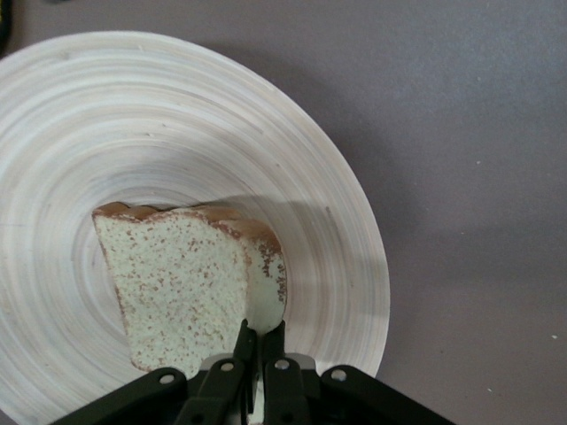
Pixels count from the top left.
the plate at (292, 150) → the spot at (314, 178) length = 1.9 cm
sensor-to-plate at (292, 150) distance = 18.4 cm
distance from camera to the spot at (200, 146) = 20.0 cm
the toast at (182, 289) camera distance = 18.9 cm
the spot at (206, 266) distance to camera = 17.7 cm
